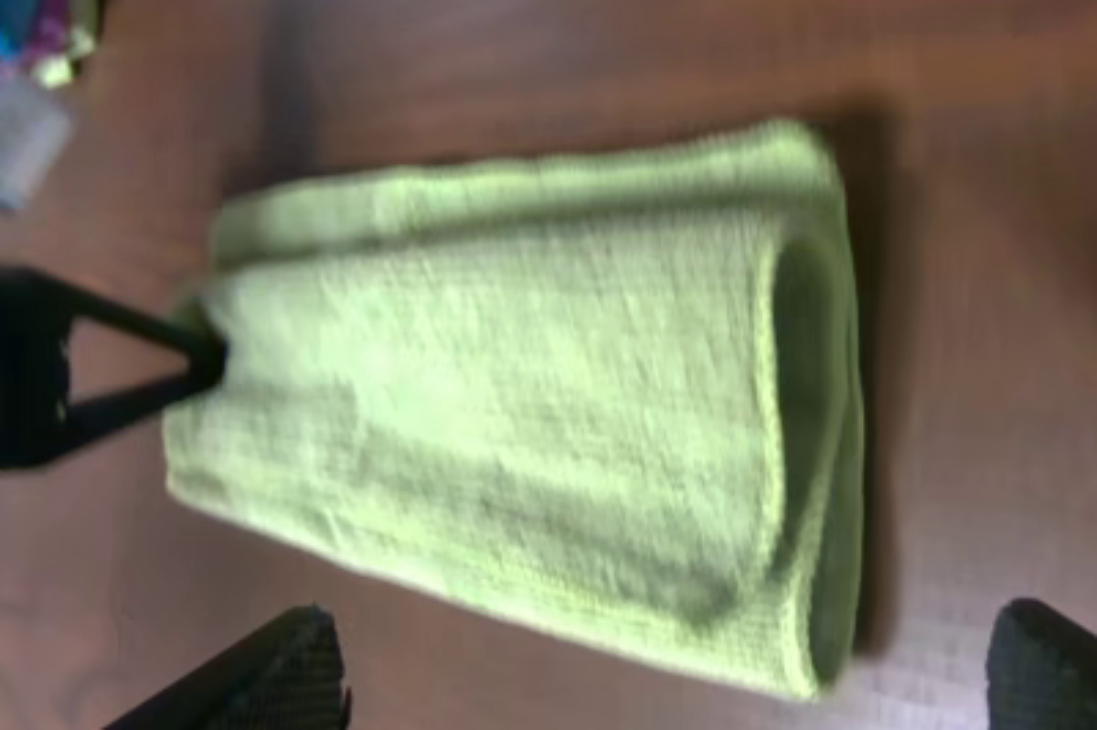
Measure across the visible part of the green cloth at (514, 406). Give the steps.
Physical size: about 11.6 cm
Endpoints: (514, 163), (514, 621)
Apparent size = 621 - 163 = 458 px
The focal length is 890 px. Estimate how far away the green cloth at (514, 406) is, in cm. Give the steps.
Depth = focal length * physical size / apparent size = 890 * 11.6 / 458 = 22.5 cm
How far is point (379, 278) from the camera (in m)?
0.24
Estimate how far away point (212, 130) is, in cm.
38.0
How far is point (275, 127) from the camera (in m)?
0.34
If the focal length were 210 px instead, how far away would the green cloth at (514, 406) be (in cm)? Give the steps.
Depth = focal length * physical size / apparent size = 210 * 11.6 / 458 = 5.3 cm
